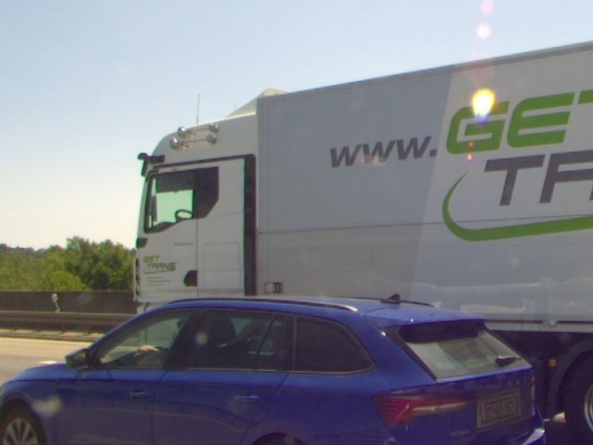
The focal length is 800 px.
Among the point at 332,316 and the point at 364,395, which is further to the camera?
the point at 332,316

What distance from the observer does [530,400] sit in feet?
14.9

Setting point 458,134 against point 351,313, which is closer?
point 351,313

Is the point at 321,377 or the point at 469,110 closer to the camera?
the point at 321,377

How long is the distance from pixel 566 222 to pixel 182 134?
5.38 meters

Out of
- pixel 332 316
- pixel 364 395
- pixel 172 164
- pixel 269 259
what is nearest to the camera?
pixel 364 395

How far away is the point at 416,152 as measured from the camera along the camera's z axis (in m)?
7.97

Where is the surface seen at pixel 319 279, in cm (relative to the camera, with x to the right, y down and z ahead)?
(26, 59, 866)

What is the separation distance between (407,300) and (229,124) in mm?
4865

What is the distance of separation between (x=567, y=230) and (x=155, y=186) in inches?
222

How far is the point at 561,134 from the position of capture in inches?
273

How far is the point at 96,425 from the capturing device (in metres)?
5.78

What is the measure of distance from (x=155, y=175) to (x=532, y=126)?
5206mm

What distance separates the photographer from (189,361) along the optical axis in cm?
559

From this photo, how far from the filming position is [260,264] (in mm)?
9253

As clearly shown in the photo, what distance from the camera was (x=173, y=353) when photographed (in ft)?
18.6

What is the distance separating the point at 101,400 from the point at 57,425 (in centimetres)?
65

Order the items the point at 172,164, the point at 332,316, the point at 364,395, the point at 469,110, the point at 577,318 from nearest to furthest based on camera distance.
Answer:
the point at 364,395
the point at 332,316
the point at 577,318
the point at 469,110
the point at 172,164

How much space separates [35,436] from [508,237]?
423cm

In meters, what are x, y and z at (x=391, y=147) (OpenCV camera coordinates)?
(0.97, -0.73, 8.06)

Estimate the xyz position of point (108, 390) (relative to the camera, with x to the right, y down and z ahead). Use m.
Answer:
(-1.27, 1.12, 5.75)

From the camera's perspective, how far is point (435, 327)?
4.55m

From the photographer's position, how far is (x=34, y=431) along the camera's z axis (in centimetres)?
632
